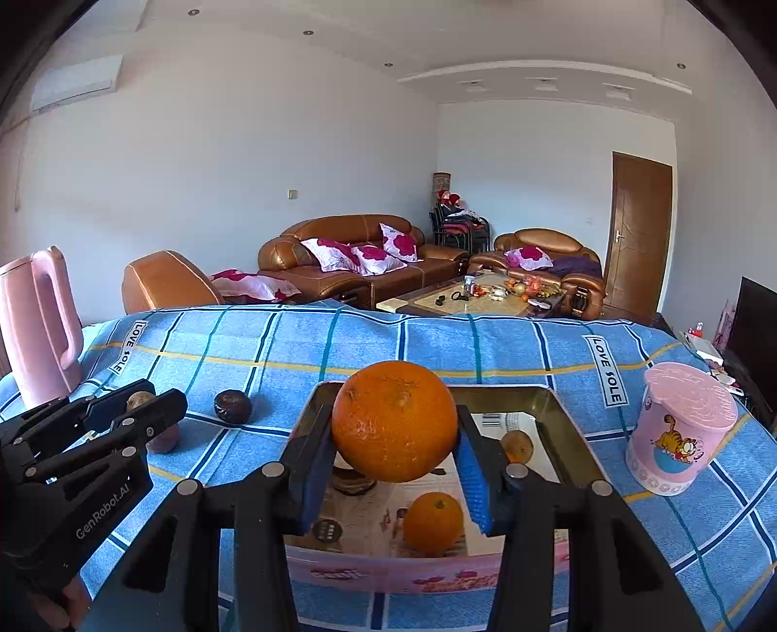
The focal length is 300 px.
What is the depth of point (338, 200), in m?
2.866
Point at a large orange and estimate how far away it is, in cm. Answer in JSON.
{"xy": [395, 426], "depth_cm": 9.2}
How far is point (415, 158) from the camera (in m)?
3.589
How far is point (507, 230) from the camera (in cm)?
375.4
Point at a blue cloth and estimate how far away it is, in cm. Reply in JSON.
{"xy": [241, 354], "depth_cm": 31.0}
